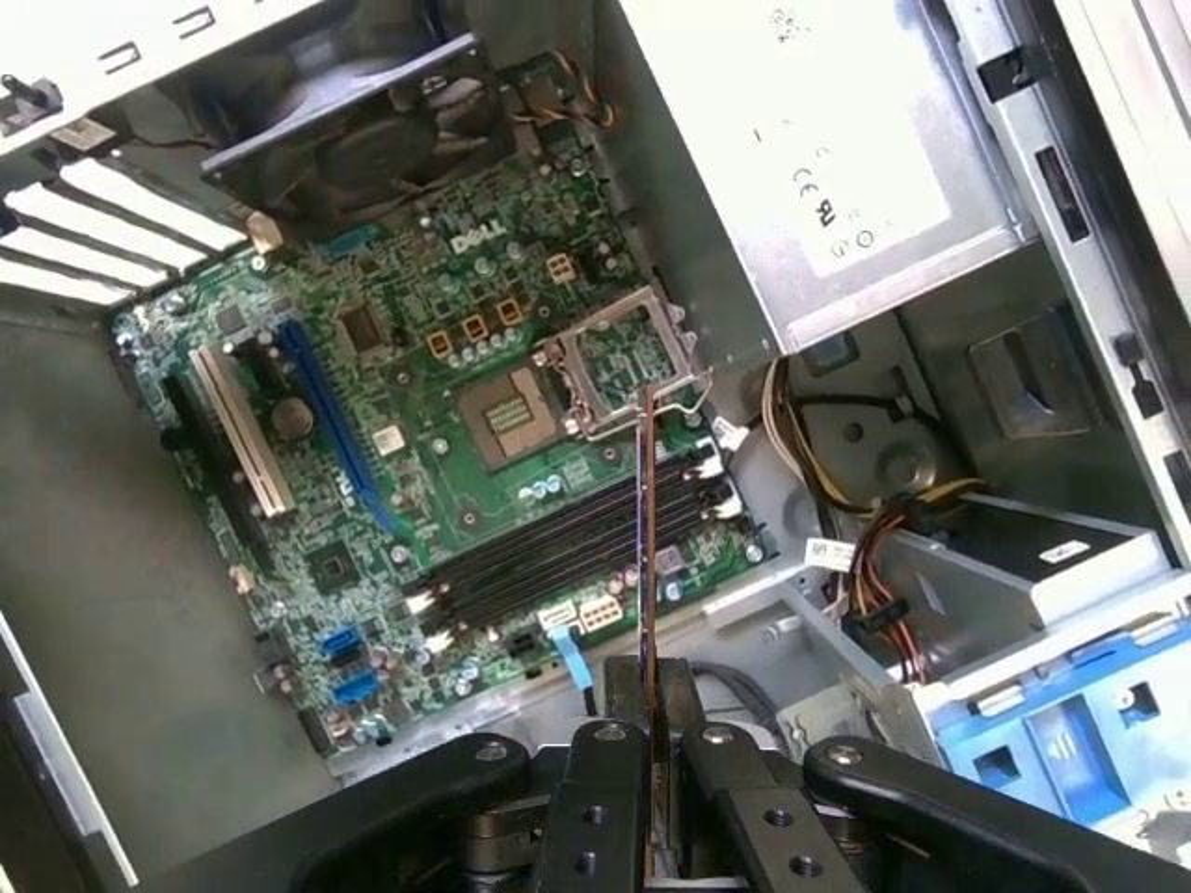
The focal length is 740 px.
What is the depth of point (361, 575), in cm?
36.0
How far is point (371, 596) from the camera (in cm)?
36.0
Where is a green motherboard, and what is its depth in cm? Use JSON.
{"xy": [361, 399], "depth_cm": 35.6}
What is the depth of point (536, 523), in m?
0.352
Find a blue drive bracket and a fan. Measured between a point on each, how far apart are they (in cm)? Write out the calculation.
Blue drive bracket: at (1089, 748), depth ~ 21.2 cm
Fan: at (341, 116), depth ~ 21.8 cm
Difference in the image plane ~ 28.8 cm
Depth difference = 21.8 - 21.2 = 0.6 cm
Straight-line distance = sqrt(difference in the image plane**2 + depth difference**2) = sqrt(28.8**2 + 0.6**2) = 28.8 cm
